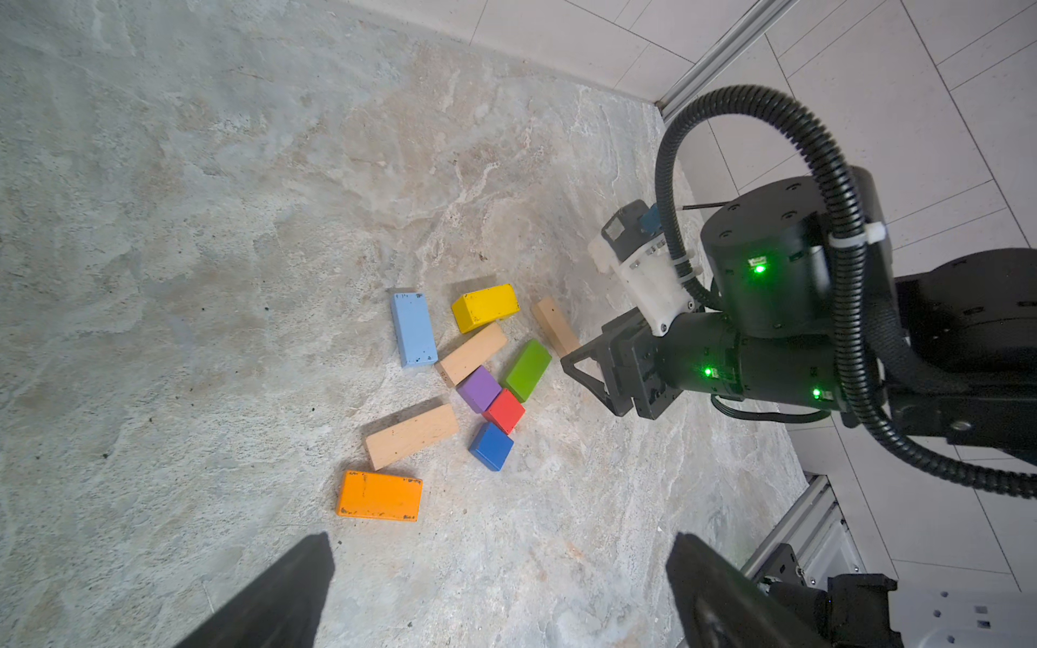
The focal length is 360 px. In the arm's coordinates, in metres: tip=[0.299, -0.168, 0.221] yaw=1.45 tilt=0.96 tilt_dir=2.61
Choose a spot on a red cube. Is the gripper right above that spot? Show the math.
Red cube: at (505, 410)
Where the gripper would land: (349, 522)
Offset right in the image ≈ 0.122 m
Offset up in the image ≈ 0.086 m
Image right, in the arm's axes = (cos(yaw), sin(yaw)) = (cos(1.45), sin(1.45)) = (0.121, 0.993)
Image up, in the arm's axes = (-sin(yaw), cos(yaw)) = (-0.993, 0.121)
Move = offset right × image right + offset up × image up = 0.122 × (0.121, 0.993) + 0.086 × (-0.993, 0.121) = (-0.071, 0.132) m
Goal = tip + move = (0.299, -0.168) + (-0.071, 0.132) = (0.228, -0.036) m
Distance to move = √((-0.071)² + 0.132²) = 0.150 m
Lined up (within 0.02 m)? 0.150 ≥ 0.02, so no
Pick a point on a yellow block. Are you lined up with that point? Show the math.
Yellow block: at (480, 306)
Where the gripper would land: (349, 522)
Offset right in the image ≈ 0.085 m
Offset up in the image ≈ 0.171 m
Image right, in the arm's axes = (cos(yaw), sin(yaw)) = (cos(1.45), sin(1.45)) = (0.121, 0.993)
Image up, in the arm's axes = (-sin(yaw), cos(yaw)) = (-0.993, 0.121)
Move = offset right × image right + offset up × image up = 0.085 × (0.121, 0.993) + 0.171 × (-0.993, 0.121) = (-0.160, 0.105) m
Goal = tip + move = (0.299, -0.168) + (-0.160, 0.105) = (0.139, -0.063) m
Distance to move = √((-0.160)² + 0.105²) = 0.191 m
Lined up (within 0.02 m)? 0.191 ≥ 0.02, so no
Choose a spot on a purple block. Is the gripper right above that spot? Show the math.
Purple block: at (477, 387)
Where the gripper would land: (349, 522)
Offset right in the image ≈ 0.091 m
Offset up in the image ≈ 0.103 m
Image right, in the arm's axes = (cos(yaw), sin(yaw)) = (cos(1.45), sin(1.45)) = (0.121, 0.993)
Image up, in the arm's axes = (-sin(yaw), cos(yaw)) = (-0.993, 0.121)
Move = offset right × image right + offset up × image up = 0.091 × (0.121, 0.993) + 0.103 × (-0.993, 0.121) = (-0.091, 0.103) m
Goal = tip + move = (0.299, -0.168) + (-0.091, 0.103) = (0.208, -0.065) m
Distance to move = √((-0.091)² + 0.103²) = 0.137 m
Lined up (within 0.02 m)? 0.137 ≥ 0.02, so no
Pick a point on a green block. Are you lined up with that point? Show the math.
Green block: at (524, 376)
Where the gripper would land: (349, 522)
Offset right in the image ≈ 0.144 m
Offset up in the image ≈ 0.120 m
Image right, in the arm's axes = (cos(yaw), sin(yaw)) = (cos(1.45), sin(1.45)) = (0.121, 0.993)
Image up, in the arm's axes = (-sin(yaw), cos(yaw)) = (-0.993, 0.121)
Move = offset right × image right + offset up × image up = 0.144 × (0.121, 0.993) + 0.120 × (-0.993, 0.121) = (-0.102, 0.158) m
Goal = tip + move = (0.299, -0.168) + (-0.102, 0.158) = (0.197, -0.010) m
Distance to move = √((-0.102)² + 0.158²) = 0.188 m
Lined up (within 0.02 m)? 0.188 ≥ 0.02, so no
